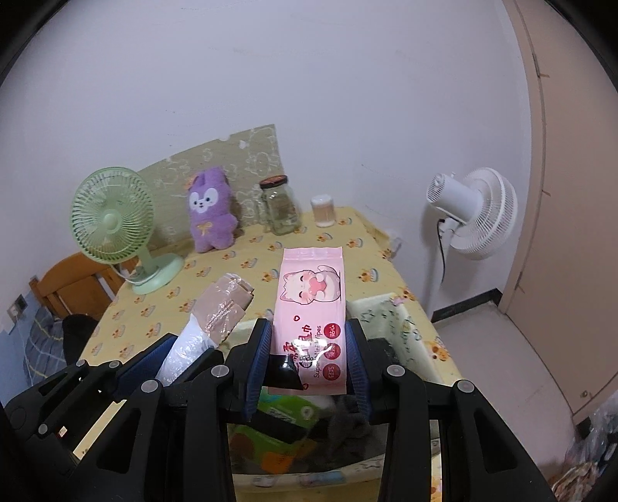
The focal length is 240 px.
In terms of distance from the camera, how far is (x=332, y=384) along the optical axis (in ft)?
0.355

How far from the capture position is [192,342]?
117 millimetres

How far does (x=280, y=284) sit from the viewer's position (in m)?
0.141

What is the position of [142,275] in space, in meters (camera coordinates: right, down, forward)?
(-0.444, 0.026, 0.530)

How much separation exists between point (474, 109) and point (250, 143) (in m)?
0.773

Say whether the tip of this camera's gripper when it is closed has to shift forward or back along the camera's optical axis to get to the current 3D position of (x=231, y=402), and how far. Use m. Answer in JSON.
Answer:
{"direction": "back", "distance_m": 0.062}

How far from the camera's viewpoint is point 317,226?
616 millimetres

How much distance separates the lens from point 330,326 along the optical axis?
0.121m

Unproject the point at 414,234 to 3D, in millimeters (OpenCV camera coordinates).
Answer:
(386, -113, 795)

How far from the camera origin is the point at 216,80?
46.3cm

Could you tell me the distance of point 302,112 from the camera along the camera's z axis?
0.551 meters

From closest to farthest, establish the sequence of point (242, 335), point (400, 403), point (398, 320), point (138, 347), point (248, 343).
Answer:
point (400, 403) < point (248, 343) < point (398, 320) < point (242, 335) < point (138, 347)

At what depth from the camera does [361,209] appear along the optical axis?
723 millimetres

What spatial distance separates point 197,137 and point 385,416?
28.19 inches

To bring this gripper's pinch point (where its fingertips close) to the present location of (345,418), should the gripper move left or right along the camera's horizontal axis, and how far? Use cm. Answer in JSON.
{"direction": "right", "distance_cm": 2.9}

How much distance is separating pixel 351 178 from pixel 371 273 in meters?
0.375

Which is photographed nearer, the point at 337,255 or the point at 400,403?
the point at 400,403

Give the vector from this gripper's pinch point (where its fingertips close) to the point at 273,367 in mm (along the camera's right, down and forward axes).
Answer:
(-18, 15, -15)

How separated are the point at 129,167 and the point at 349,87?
695 mm

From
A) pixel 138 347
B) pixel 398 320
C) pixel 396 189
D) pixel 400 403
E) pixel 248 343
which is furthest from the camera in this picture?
pixel 396 189

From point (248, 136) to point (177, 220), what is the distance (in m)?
0.343

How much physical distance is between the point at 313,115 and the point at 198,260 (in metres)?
0.502

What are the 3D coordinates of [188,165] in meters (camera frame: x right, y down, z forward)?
(-0.345, -0.292, 0.584)

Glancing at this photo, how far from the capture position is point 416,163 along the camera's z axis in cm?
65.5

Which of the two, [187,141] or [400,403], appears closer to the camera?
[400,403]

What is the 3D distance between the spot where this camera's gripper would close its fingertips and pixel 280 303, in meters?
0.022

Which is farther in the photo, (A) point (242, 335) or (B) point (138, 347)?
(B) point (138, 347)
